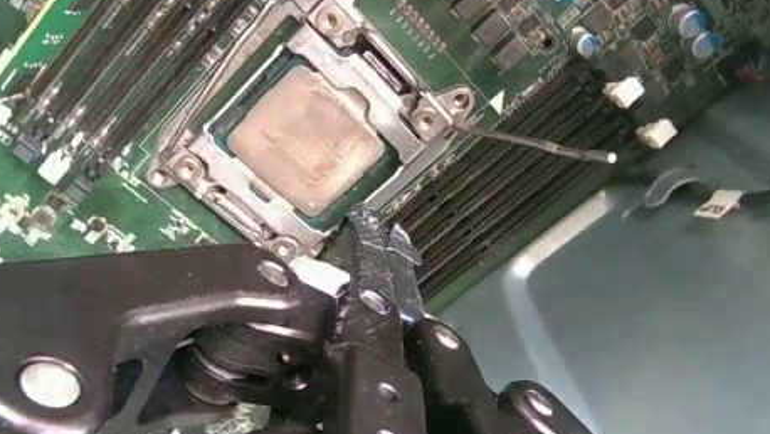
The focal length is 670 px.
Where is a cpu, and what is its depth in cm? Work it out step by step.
Pixel: (310, 138)
Edge pixels: (260, 99), (356, 182)
Size in the image = sqrt((356 - 260)**2 + (182 - 99)**2) = 127 px
Actual size ~ 4.3 cm
Depth = focal length * actual size / size in the image = 670 * 4.3 / 127 = 22.7 cm
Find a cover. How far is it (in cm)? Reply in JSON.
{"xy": [343, 17], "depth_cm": 20.8}
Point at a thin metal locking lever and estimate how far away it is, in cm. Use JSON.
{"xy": [550, 147], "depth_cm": 22.9}
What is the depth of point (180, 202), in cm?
24.8
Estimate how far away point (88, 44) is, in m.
0.212
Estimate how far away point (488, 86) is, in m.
0.225
